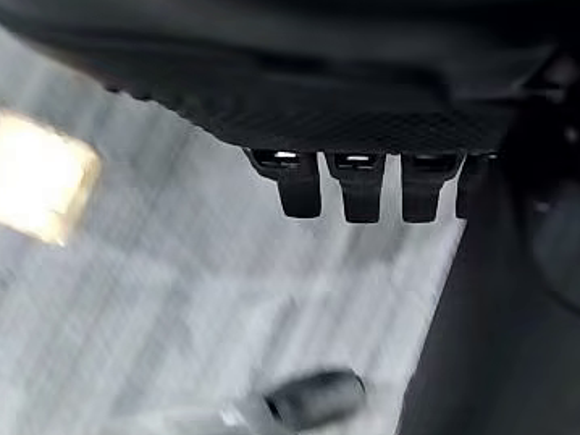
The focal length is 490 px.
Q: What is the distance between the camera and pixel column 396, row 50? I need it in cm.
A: I'd estimate 5.1cm.
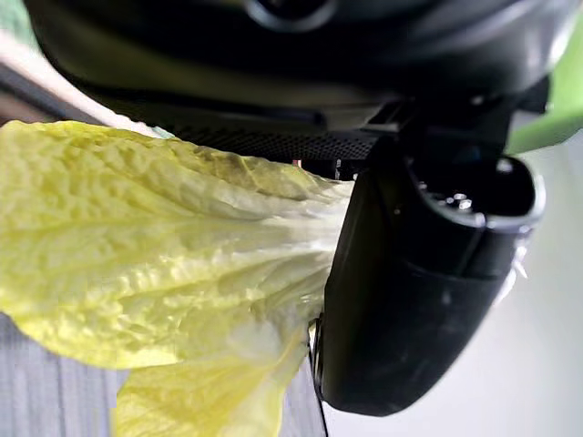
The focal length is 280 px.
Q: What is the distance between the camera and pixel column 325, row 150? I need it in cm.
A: I'd estimate 8.3cm.
